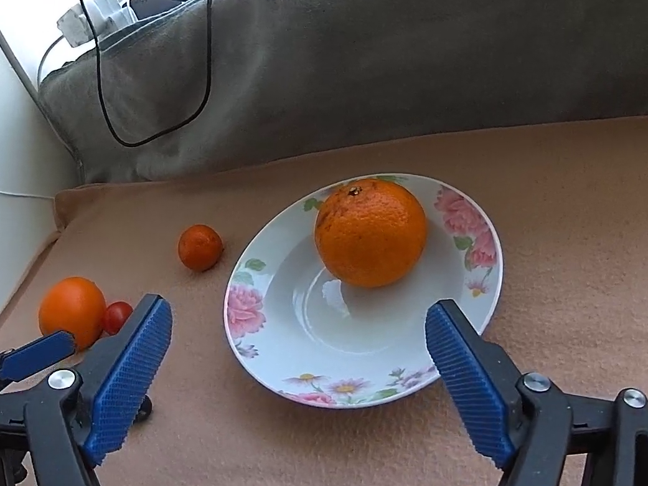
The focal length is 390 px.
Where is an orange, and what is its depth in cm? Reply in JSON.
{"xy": [371, 227], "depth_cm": 21.5}
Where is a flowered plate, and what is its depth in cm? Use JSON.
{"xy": [325, 342], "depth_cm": 22.8}
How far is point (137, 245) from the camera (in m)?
0.402
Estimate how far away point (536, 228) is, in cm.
22.5
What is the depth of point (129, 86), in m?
0.371
